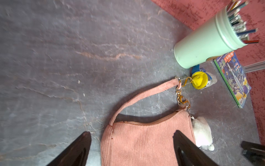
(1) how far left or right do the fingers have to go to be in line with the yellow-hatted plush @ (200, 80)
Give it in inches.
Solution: Best guess: 9.4 inches to the right.
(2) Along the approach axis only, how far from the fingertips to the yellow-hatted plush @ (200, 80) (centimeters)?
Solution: Around 22.7 centimeters to go.
